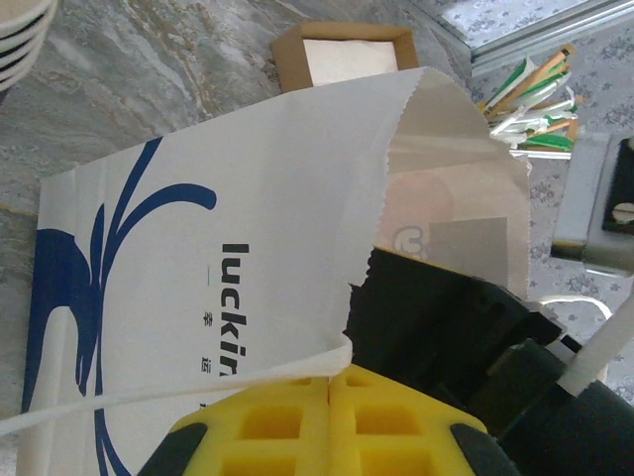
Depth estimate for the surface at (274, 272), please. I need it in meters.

0.103m

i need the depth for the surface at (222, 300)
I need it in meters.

0.118m

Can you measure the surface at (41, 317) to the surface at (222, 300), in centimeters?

22.2cm

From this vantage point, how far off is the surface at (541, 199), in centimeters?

74.1cm

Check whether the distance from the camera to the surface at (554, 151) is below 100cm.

Yes

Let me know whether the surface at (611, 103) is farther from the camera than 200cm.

No

